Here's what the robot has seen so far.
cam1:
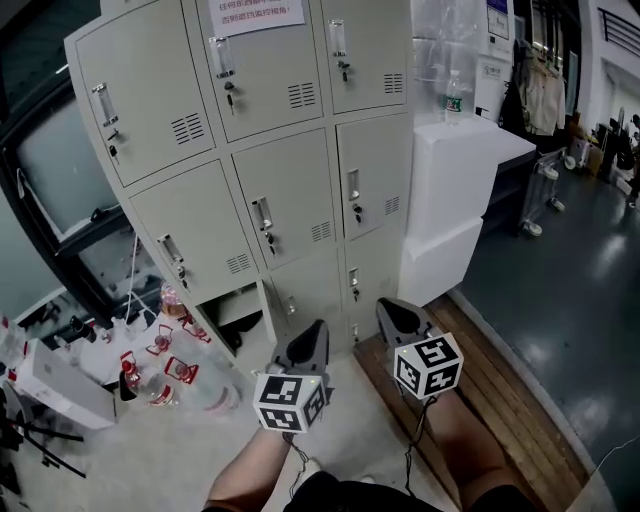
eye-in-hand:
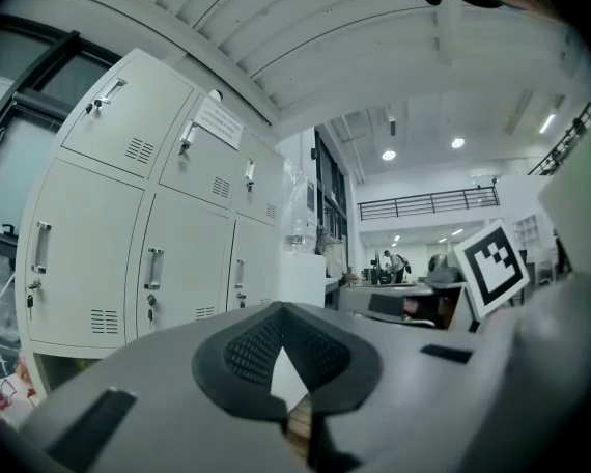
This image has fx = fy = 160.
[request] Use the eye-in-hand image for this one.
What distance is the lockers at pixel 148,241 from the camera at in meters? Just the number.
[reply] 0.31
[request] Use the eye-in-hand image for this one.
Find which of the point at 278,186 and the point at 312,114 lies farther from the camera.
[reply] point at 312,114
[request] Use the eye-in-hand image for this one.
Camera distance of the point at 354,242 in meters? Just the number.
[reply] 5.39
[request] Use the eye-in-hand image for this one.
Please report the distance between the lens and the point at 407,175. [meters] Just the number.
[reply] 5.49
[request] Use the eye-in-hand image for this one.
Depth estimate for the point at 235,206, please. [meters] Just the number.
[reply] 0.57
